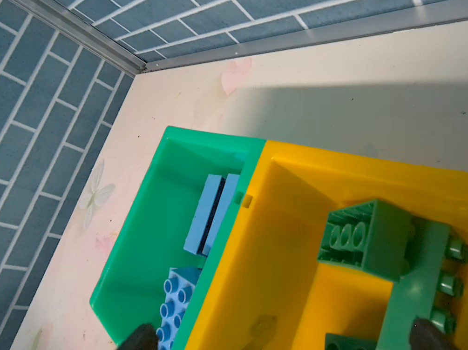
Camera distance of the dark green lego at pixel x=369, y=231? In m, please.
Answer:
0.146 meters
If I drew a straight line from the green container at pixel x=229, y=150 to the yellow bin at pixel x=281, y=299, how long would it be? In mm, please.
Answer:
92 millimeters
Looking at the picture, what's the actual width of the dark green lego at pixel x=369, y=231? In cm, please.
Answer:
4.4 centimeters
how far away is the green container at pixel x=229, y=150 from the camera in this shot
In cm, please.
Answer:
20.4 centimeters
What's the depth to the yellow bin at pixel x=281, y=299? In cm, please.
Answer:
19.2 centimeters
